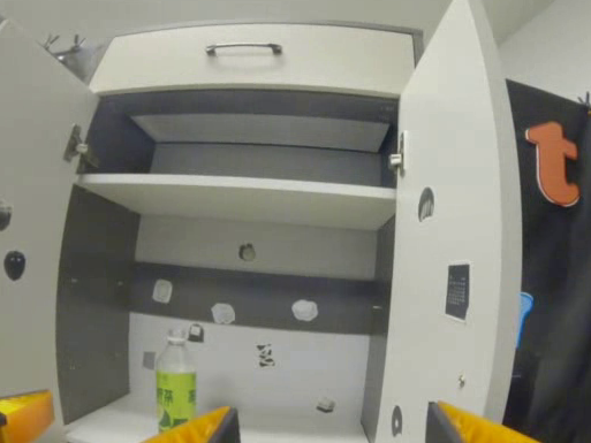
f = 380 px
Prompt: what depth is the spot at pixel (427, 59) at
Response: Roughly 351 mm from the viewpoint.

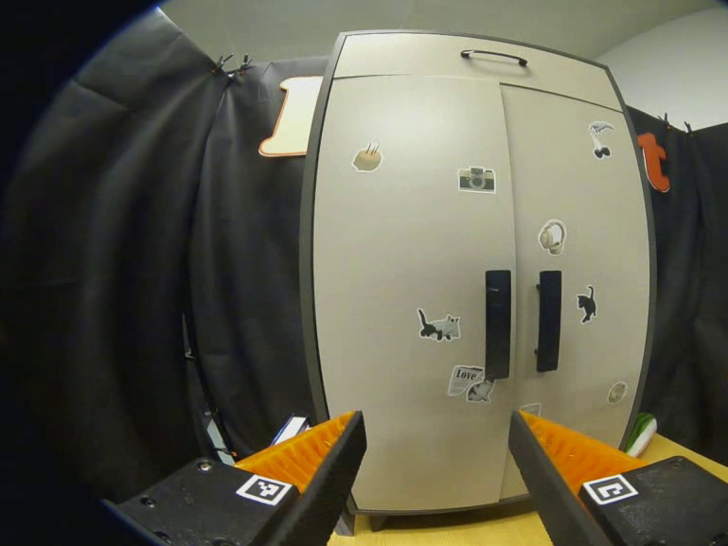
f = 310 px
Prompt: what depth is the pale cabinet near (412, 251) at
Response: Roughly 352 mm from the viewpoint.

